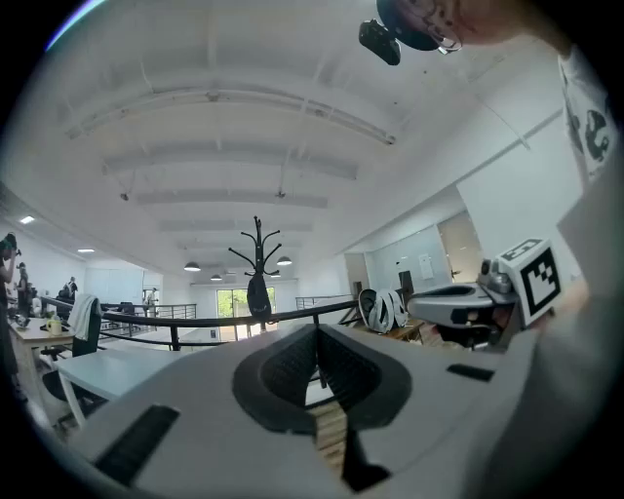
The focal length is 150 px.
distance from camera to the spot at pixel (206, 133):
67 in
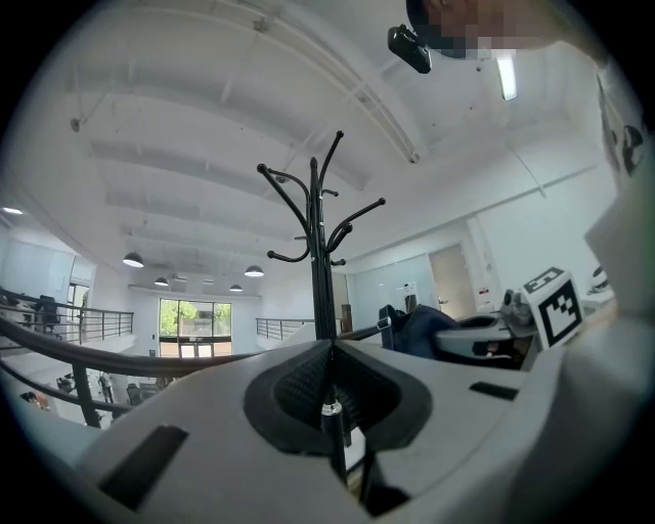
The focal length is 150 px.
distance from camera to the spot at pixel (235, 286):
223 in
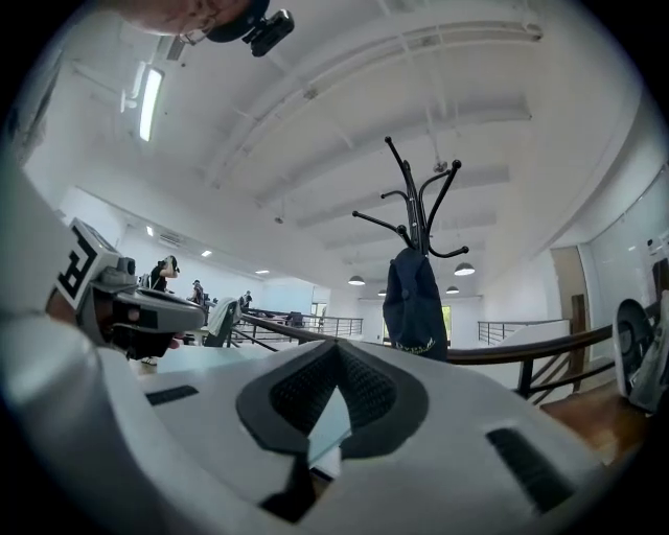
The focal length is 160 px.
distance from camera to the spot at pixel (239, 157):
85 in
